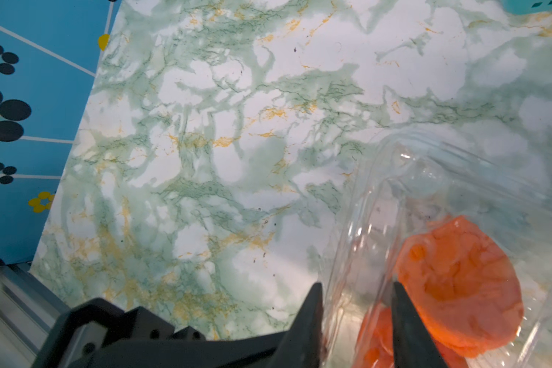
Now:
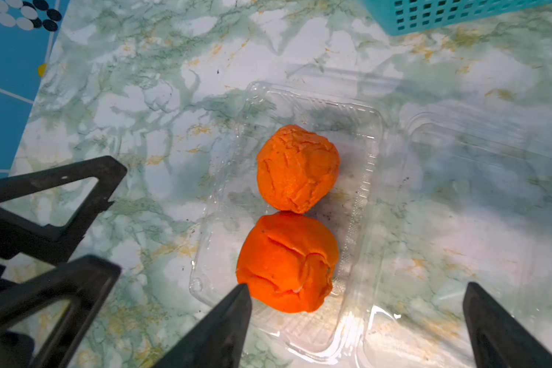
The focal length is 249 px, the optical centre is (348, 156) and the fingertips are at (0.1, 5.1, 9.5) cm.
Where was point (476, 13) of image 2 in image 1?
out of view
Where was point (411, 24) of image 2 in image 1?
out of view
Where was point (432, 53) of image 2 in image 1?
out of view
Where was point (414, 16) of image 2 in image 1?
out of view
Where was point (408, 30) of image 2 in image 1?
[541, 7]
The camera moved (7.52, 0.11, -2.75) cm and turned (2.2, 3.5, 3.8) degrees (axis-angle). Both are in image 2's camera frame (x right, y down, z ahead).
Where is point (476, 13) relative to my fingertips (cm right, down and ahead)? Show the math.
Match in image 1: out of view, so can't triangulate
Depth ≈ 21.6 cm
Right of the camera ≈ 11.1 cm
Down from the camera ≈ -11.5 cm
From the fingertips = (right, down, depth) - fingertips = (11.1, -11.5, 21.6) - (0.1, 5.1, 9.5) = (11.0, -16.6, 12.1) cm
Between the fingers? no
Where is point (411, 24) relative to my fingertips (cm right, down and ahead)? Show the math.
Match in image 1: out of view, so can't triangulate
Depth ≈ 22.1 cm
Right of the camera ≈ 5.5 cm
Down from the camera ≈ -10.9 cm
From the fingertips = (right, down, depth) - fingertips = (5.5, -10.9, 22.1) - (0.1, 5.1, 9.5) = (5.4, -16.0, 12.6) cm
Between the fingers? no
